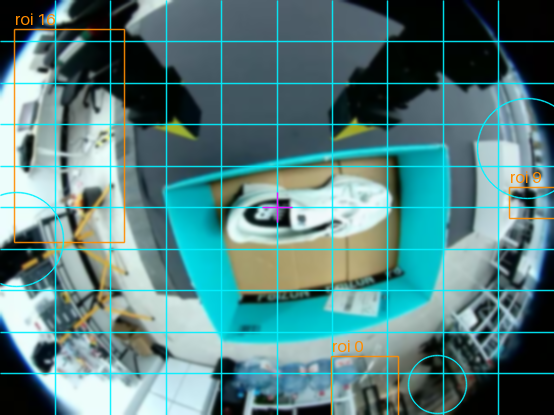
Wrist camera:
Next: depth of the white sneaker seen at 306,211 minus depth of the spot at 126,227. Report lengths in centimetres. -105.5
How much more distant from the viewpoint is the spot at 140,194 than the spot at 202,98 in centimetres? 5.9
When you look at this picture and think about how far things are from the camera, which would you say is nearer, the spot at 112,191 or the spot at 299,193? spot at 299,193
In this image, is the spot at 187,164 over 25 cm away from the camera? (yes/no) yes
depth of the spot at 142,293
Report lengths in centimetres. 146.9
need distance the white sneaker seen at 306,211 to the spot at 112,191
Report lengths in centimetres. 177.3
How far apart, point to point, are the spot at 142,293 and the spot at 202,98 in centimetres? 205.3
